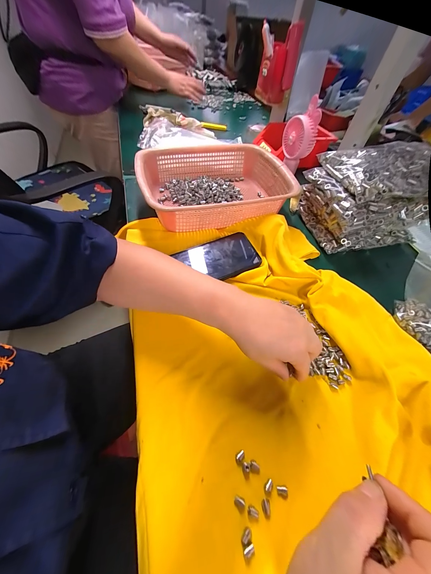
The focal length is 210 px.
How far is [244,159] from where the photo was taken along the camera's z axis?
0.506 m

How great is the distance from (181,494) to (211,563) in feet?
0.170

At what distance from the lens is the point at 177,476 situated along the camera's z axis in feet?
0.687

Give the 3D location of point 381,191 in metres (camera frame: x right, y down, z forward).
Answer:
(0.259, -0.149, 0.328)

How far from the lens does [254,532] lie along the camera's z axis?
0.630 ft

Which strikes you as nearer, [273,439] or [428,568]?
[428,568]

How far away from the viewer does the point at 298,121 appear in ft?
1.402

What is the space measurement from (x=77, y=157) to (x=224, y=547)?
4.417 feet

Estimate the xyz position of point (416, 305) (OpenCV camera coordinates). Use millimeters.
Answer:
(312, 28, 326)

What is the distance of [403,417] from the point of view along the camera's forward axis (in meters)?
0.254

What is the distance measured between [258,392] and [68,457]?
20.9 cm

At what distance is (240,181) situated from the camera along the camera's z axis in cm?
52.1

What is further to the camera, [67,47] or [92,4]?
[67,47]

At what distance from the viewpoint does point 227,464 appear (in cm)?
21.7

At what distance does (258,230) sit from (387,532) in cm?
36.0

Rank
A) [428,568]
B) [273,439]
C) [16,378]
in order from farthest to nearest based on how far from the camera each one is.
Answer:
[273,439] > [16,378] > [428,568]

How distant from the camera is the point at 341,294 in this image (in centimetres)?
33.0

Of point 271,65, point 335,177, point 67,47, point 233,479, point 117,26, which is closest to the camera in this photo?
point 233,479

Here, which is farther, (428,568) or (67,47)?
(67,47)

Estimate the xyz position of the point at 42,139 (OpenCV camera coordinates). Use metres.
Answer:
(-0.758, -0.647, 0.919)

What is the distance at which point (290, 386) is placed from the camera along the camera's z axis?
26.4cm

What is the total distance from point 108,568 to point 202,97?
4.264 ft

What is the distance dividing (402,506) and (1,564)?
264 millimetres
